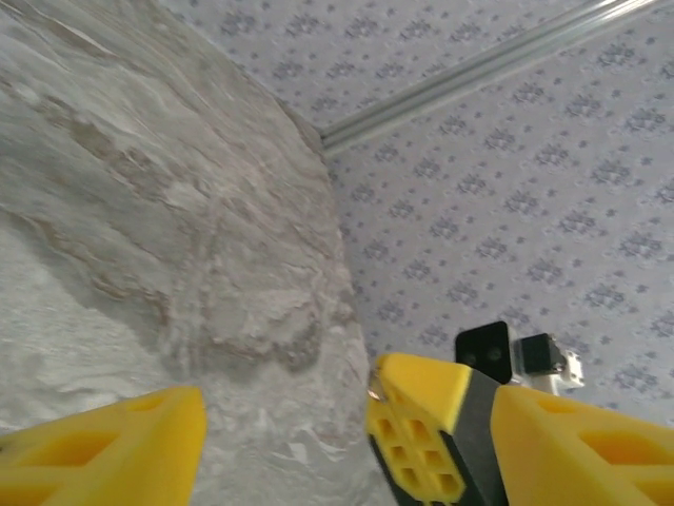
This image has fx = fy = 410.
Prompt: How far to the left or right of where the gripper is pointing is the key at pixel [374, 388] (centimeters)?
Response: right 1.2

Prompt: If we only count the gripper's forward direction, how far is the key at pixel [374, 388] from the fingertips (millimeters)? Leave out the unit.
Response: 73

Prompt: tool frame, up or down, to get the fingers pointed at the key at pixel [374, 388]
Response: down

